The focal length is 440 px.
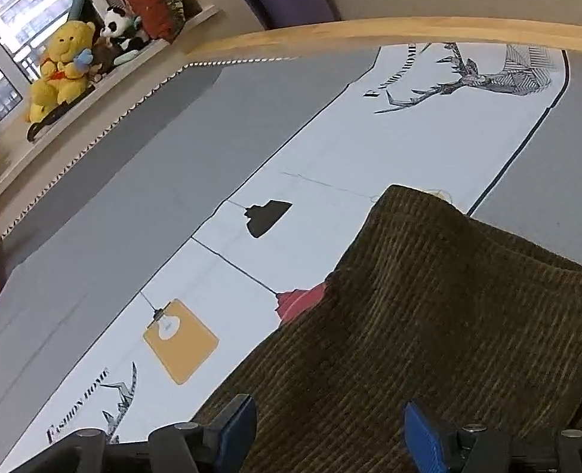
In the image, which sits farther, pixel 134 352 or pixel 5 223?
pixel 5 223

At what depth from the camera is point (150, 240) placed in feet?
2.07

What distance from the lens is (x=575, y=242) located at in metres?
0.29

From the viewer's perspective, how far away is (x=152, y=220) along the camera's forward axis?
67.1 cm

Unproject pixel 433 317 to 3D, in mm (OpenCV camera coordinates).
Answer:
(100, 56, 300)

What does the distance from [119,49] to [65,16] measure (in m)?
0.76

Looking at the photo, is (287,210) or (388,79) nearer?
(287,210)

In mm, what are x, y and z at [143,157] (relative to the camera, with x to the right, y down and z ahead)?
(-318, -176, 921)

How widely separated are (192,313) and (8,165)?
121.2cm

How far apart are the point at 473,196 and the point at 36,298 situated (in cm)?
74.0

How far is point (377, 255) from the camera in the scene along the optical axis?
346mm

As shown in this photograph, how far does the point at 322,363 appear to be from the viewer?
1.024 feet

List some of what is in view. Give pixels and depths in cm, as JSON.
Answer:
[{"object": "bed", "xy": [109, 236], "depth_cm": 72.2}]

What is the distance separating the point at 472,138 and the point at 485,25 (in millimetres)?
223

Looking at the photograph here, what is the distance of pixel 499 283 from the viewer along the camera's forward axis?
11.47 inches

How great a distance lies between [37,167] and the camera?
1.25m

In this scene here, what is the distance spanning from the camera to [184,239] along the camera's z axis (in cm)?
58.1

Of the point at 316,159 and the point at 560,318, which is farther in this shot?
the point at 316,159
